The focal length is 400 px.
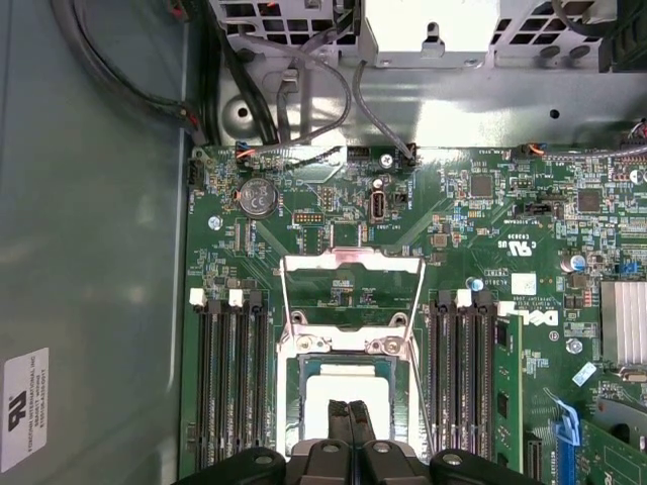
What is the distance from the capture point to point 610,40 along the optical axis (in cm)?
17.0

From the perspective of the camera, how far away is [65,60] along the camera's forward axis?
0.128m

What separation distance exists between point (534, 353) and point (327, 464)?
161mm

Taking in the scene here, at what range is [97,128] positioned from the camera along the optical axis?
0.146m

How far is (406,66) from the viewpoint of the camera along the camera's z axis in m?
0.152

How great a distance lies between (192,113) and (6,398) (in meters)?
0.146

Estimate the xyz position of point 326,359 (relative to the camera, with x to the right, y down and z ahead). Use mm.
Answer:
(1, 59, 211)

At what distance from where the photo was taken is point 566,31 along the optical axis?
0.216m

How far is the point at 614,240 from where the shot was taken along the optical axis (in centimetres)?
21.4

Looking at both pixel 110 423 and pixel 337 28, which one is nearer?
pixel 110 423

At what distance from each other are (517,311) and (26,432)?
0.703ft

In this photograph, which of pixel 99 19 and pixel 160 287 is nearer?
pixel 99 19

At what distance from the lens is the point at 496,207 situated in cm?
21.8

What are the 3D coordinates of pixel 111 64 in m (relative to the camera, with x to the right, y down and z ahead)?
(-0.076, -0.065, 0.141)

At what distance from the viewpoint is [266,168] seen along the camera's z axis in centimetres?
22.4

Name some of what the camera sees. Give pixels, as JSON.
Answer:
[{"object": "cpu cover", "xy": [351, 257]}]

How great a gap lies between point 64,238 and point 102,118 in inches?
1.96
